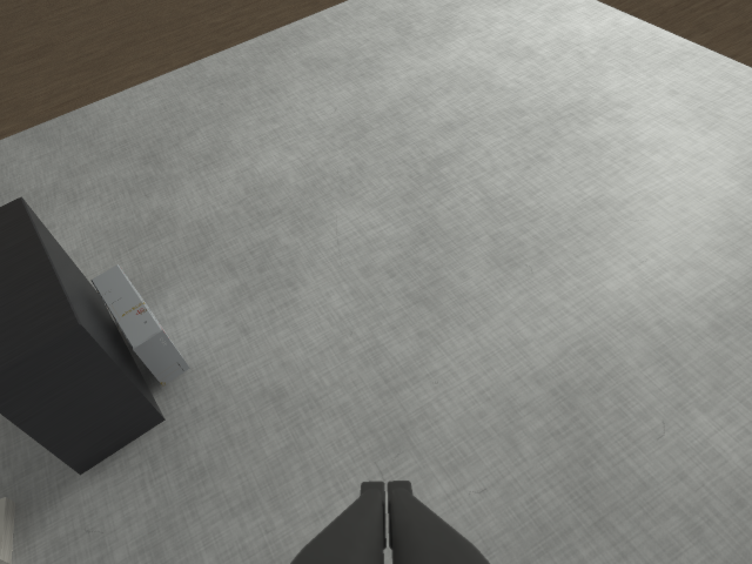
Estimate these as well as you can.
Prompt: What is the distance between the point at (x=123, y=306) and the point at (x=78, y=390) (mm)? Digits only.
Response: 70

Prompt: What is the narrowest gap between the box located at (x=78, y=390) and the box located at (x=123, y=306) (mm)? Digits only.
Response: 5

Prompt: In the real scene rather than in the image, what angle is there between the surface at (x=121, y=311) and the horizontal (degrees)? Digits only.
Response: 0

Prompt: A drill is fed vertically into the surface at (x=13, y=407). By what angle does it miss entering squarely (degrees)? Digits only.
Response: 90

